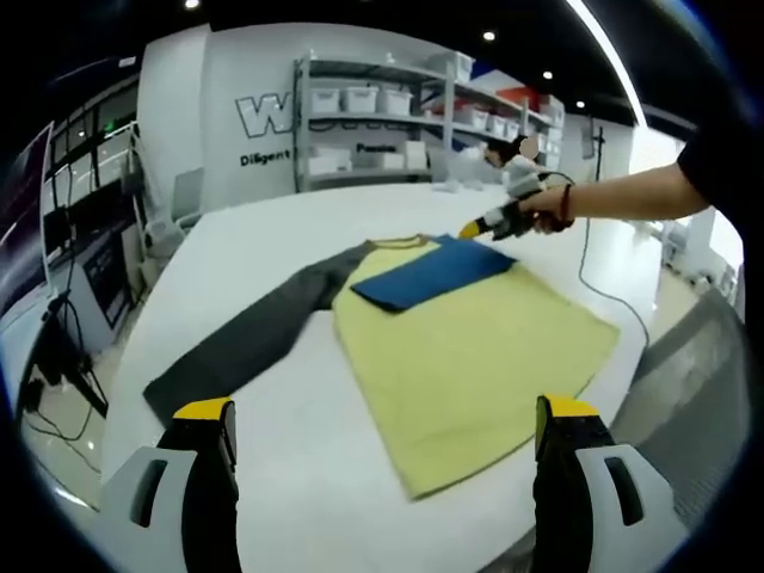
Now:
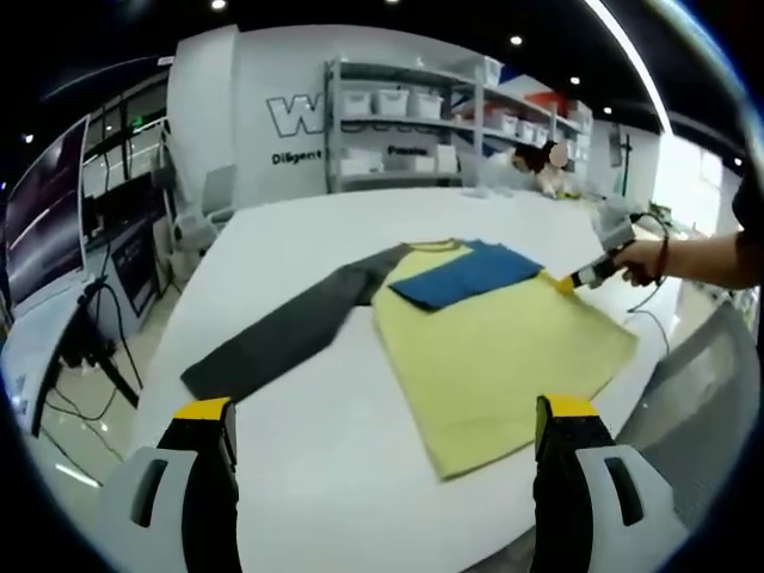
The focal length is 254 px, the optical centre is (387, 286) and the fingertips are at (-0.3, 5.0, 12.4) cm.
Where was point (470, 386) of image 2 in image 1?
[440, 393]
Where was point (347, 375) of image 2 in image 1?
[307, 387]
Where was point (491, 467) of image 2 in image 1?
[465, 483]
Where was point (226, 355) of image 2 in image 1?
[186, 367]
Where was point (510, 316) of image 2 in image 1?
[481, 314]
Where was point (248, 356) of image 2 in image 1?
[209, 367]
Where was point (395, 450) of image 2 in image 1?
[360, 468]
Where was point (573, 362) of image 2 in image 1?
[552, 360]
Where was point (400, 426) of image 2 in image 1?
[365, 442]
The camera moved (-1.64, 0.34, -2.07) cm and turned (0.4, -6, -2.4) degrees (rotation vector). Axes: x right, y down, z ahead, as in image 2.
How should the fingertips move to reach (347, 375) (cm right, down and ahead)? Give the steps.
In image 1: (307, 387)
Lens distortion: too large to triangulate
Depth: about 24.5 cm
Right of the camera: about -4.0 cm
Down from the camera: about 9.1 cm
Offset = (right, down, depth) - fingertips = (-4.0, 9.1, 24.5) - (-0.3, 5.0, 12.4) = (-3.7, 4.1, 12.1) cm
Between the fingers? no
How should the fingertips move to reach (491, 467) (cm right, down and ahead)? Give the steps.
In image 1: (465, 483)
Lens distortion: too large to triangulate
Depth: about 15.4 cm
Right of the camera: about 8.4 cm
Down from the camera: about 14.7 cm
Offset = (right, down, depth) - fingertips = (8.4, 14.7, 15.4) - (-0.3, 5.0, 12.4) = (8.7, 9.7, 3.0) cm
Between the fingers? no
